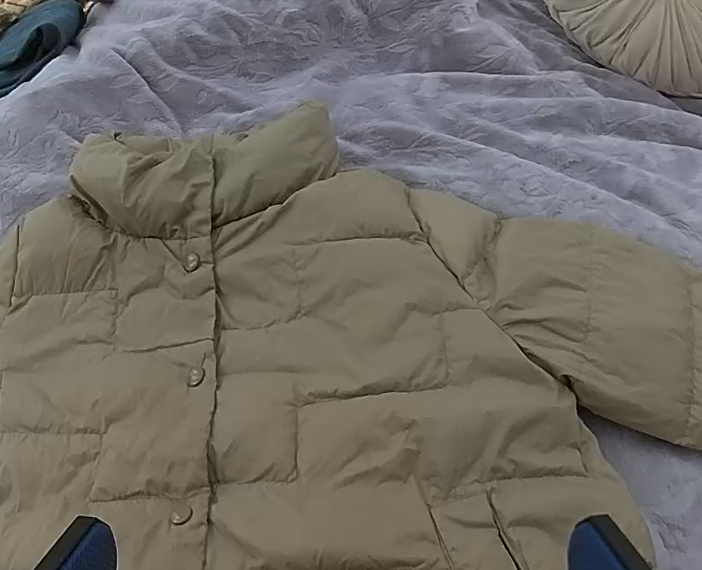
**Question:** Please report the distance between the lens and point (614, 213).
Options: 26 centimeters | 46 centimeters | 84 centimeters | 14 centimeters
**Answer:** 46 centimeters

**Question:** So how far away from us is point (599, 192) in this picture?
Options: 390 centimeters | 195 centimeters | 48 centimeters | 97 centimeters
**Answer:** 48 centimeters

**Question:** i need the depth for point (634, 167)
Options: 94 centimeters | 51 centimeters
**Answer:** 51 centimeters

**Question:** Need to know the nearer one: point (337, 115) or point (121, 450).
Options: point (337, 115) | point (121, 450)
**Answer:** point (121, 450)

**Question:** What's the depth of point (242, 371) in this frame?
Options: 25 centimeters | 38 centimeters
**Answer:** 38 centimeters

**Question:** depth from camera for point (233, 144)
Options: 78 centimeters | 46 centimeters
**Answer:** 46 centimeters

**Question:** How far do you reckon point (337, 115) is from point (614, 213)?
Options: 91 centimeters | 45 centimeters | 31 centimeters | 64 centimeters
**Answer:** 31 centimeters

